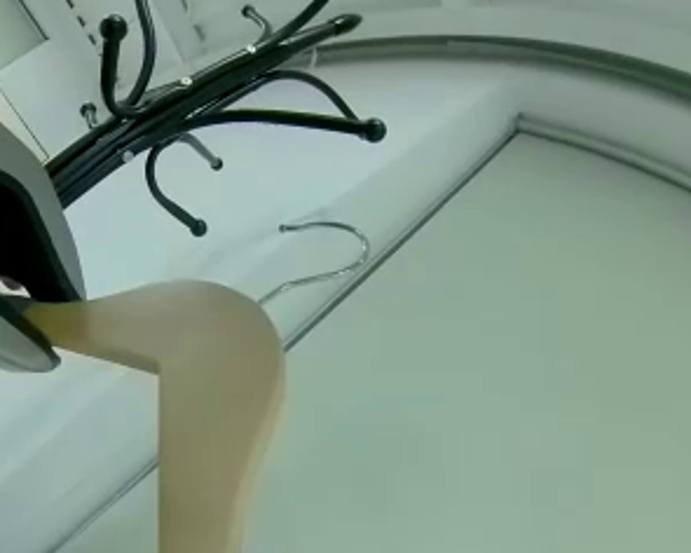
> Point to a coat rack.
<153, 106>
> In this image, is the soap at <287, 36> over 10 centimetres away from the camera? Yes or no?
I can't spot any soap.
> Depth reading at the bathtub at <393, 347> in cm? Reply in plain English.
The camera can't see the bathtub from here.
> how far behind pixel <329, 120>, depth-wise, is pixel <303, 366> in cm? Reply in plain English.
I'd say 32.8 centimetres.
